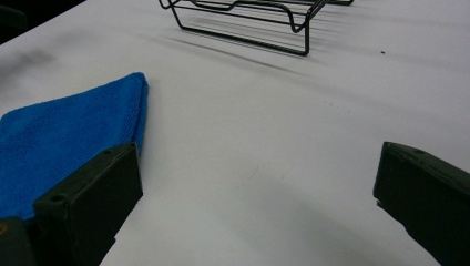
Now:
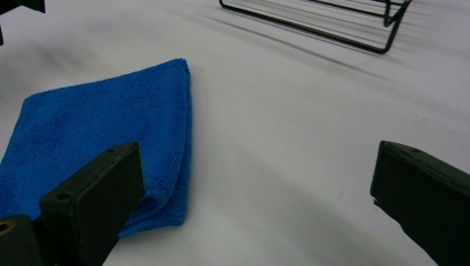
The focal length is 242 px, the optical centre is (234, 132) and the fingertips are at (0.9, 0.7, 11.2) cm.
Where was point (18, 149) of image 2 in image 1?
out of view
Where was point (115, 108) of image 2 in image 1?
[81, 116]
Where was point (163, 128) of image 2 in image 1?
[118, 128]
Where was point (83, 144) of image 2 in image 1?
[51, 148]
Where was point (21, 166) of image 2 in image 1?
out of view
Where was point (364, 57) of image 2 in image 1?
[290, 59]
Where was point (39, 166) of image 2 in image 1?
[11, 169]
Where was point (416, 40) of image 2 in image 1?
[333, 43]
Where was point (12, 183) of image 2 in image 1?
out of view
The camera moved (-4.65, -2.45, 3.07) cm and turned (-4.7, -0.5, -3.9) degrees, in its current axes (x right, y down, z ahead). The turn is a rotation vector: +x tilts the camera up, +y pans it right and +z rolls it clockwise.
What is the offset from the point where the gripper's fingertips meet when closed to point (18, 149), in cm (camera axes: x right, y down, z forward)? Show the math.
Same point in image 1: out of view, so can't triangulate
Depth ≈ 19.4 cm
Right of the camera ≈ -17.5 cm
Down from the camera ≈ 1.3 cm
From the fingertips = (right, down, depth) - fingertips = (-17.5, 1.3, 19.4) - (0.9, 0.7, 11.2) = (-18.4, 0.6, 8.2) cm
Between the fingers? no
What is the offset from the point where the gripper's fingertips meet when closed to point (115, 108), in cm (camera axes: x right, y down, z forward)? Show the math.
Same point in image 1: (81, 116)
Lens distortion: small
Without the rotation = (81, 116) rotated by (4.7, 0.5, 3.9) degrees = (84, 86)
Shift in x = 84 - 115 = -31 px
Pixels from centre = 84 - 234 = -150 px
Depth = (focal length * move right - pixels from centre * move ahead) / shift = (242 * (-4.65) - (-150) * 3.07) / (-31) = (-1125.3 - (-460.5)) / (-31) = -664.8 / (-31) = 21.4 cm
Right of the camera = (x - centre x) * depth / focal length = (115 - 234) * 21.4 / 242 = -10.5 cm
Down from the camera = (y - centre y) * depth / focal length = (108 - 132) * 21.4 / 242 = -2.1 cm
From the fingertips = (right, down, depth) - fingertips = (-10.5, -2.1, 21.4) - (0.9, 0.7, 11.2) = (-11.4, -2.8, 10.2) cm
Between the fingers? no
